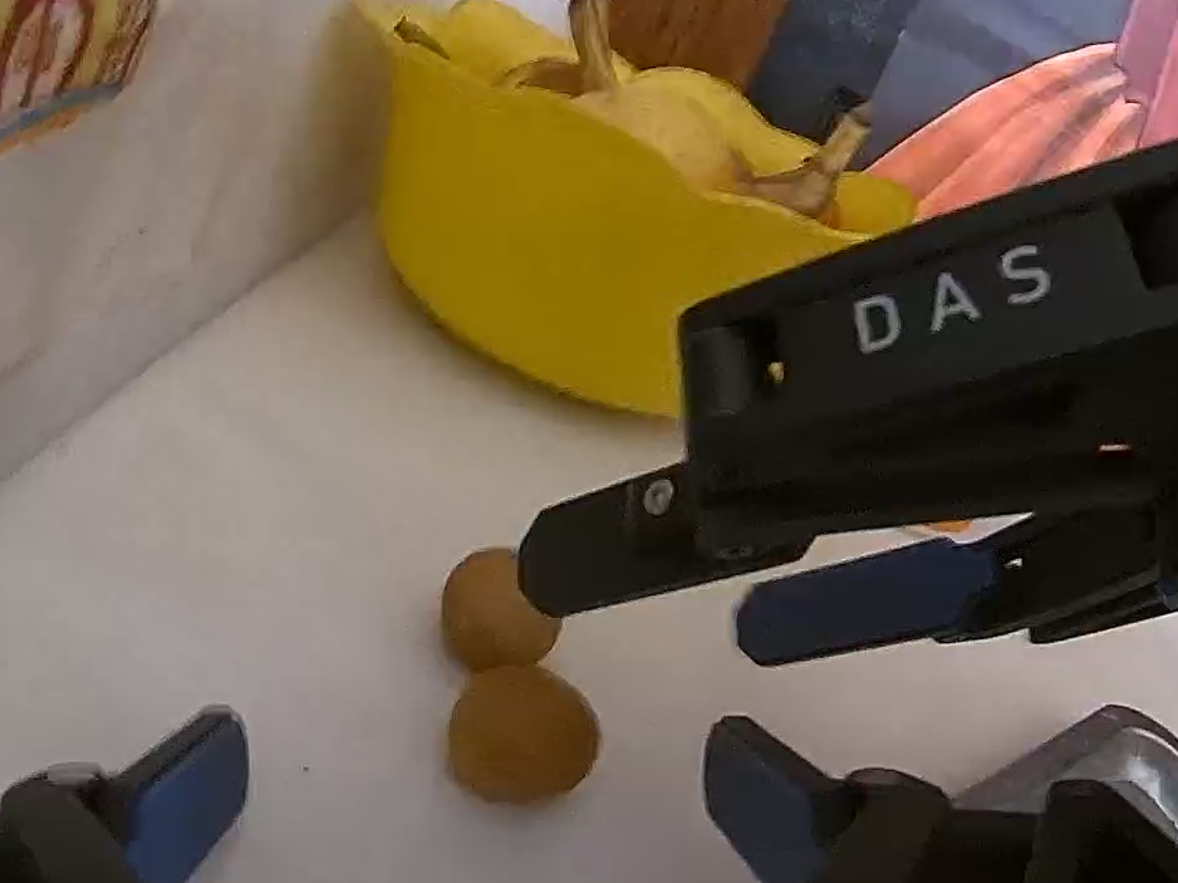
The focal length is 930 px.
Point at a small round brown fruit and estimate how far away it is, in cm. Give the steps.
Pixel: (521, 731)
Edges: (448, 735), (599, 735)
Apparent size = 599 - 448 = 151 px
True size ≈ 2.8 cm
Distance = focal length × true size / apparent size = 930 × 2.8 / 151 = 17.2 cm
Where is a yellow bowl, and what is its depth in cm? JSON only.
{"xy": [543, 232], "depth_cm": 25.1}
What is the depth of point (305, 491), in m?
0.224
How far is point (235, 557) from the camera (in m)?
0.198
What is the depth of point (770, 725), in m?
0.216
